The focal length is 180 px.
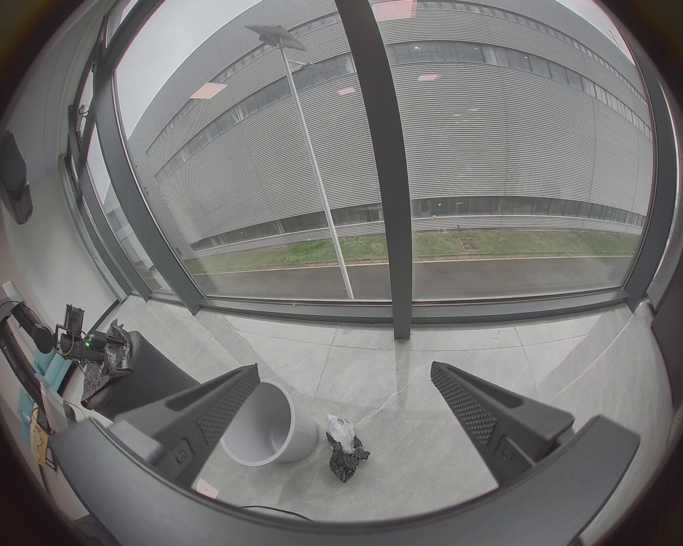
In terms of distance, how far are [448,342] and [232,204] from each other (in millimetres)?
1048

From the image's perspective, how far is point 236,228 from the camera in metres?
0.765

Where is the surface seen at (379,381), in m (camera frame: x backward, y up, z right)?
(-0.588, -0.382, 0.134)

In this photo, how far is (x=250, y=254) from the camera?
85.4 cm

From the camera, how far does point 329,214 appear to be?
630 millimetres

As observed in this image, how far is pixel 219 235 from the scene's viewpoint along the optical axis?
2.696ft

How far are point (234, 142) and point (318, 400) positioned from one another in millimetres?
982

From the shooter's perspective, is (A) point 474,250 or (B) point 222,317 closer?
(A) point 474,250

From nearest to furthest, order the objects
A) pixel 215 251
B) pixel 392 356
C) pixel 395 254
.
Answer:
pixel 395 254 → pixel 392 356 → pixel 215 251

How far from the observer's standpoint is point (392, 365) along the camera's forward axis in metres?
0.624

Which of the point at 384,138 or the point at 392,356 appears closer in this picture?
the point at 384,138

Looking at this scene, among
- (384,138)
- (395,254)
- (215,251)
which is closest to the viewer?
(384,138)

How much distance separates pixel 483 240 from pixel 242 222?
0.981m

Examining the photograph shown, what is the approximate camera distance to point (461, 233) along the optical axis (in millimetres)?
567

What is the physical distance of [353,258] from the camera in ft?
2.420

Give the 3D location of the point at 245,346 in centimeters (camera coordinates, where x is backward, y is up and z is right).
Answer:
(-84.9, -37.6, -49.4)

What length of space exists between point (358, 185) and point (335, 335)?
61.6 cm

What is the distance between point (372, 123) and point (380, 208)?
0.958ft

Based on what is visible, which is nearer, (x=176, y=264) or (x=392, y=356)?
(x=392, y=356)

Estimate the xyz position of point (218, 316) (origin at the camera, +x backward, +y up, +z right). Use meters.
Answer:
(-1.098, -0.293, -0.838)

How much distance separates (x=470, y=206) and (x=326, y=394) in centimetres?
81.7

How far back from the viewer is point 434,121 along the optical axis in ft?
1.257

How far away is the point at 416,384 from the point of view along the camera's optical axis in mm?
543
